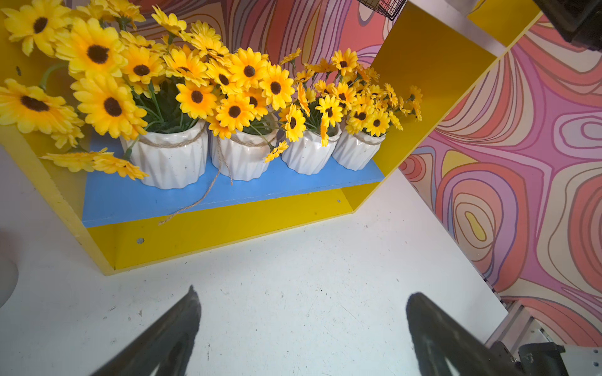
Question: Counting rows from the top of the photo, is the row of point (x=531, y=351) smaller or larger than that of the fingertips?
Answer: larger

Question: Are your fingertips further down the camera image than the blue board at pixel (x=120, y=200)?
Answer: yes

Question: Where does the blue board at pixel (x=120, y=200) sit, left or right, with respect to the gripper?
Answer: left

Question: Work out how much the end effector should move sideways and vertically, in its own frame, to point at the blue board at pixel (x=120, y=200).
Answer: left 20.6 cm and down 3.3 cm

